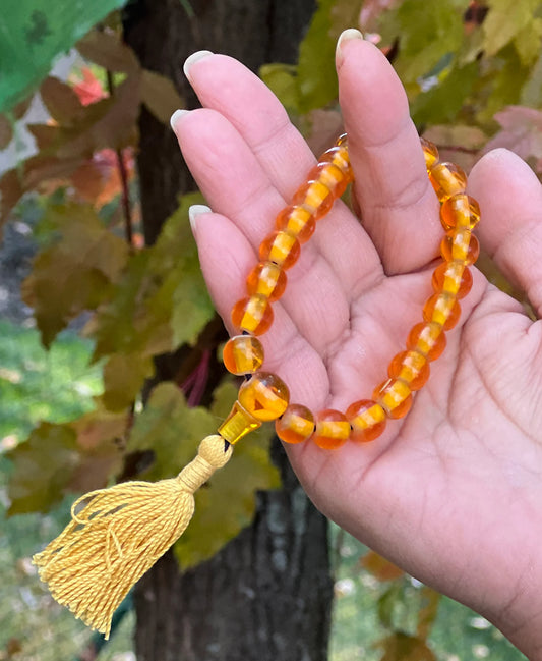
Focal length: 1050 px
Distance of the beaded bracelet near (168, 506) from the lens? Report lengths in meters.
0.234 m

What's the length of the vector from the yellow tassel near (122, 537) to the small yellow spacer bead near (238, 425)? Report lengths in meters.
0.036 m

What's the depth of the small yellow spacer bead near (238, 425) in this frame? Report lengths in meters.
0.241 m

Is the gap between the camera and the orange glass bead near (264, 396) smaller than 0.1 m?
No

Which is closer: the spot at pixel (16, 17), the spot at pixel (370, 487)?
The spot at pixel (16, 17)

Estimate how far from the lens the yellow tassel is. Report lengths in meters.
0.234 m

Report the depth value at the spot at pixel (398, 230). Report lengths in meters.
0.266 m

